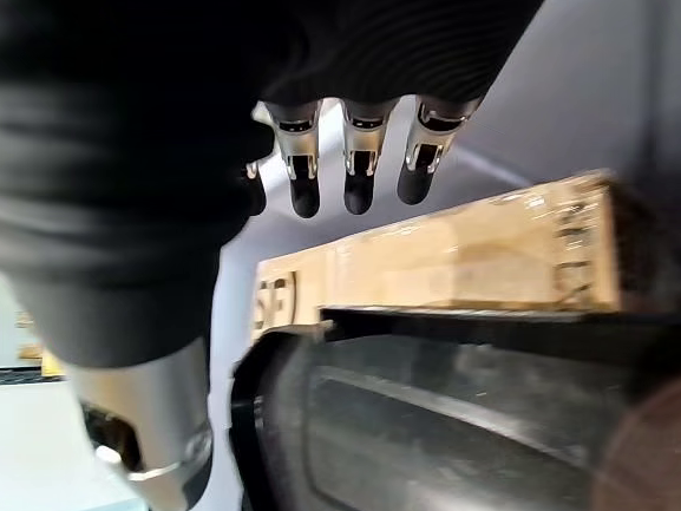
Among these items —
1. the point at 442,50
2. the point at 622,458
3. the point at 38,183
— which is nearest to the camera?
the point at 38,183

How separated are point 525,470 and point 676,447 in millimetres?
49

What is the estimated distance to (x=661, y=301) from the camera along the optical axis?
14.6 cm

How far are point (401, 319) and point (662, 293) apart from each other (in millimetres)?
106

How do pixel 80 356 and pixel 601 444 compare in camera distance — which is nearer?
pixel 80 356

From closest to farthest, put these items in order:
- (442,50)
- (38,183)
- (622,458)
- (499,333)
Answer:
(38,183), (442,50), (622,458), (499,333)

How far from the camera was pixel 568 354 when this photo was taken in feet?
0.451

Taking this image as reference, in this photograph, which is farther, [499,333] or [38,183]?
[499,333]

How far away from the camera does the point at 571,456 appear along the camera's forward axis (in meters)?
0.132

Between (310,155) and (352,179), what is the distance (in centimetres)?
2.4

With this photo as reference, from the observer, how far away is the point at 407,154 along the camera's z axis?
0.511 feet

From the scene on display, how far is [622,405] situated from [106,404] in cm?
15.1

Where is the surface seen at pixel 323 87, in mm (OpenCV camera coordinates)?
(-4, -37, 85)

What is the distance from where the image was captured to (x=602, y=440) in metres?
0.127

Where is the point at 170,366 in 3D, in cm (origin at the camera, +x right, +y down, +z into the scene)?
(-3.1, 2.0, 6.6)

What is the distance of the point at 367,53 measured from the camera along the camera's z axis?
0.243 feet

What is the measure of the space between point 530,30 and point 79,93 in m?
0.303

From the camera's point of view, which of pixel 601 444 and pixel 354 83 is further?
pixel 601 444

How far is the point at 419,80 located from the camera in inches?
3.29

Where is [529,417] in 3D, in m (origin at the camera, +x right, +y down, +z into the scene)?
(0.073, 0.063, 0.143)

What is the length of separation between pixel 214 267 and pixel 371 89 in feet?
0.174

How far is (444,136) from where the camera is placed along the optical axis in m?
0.136

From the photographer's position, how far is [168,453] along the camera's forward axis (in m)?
0.076
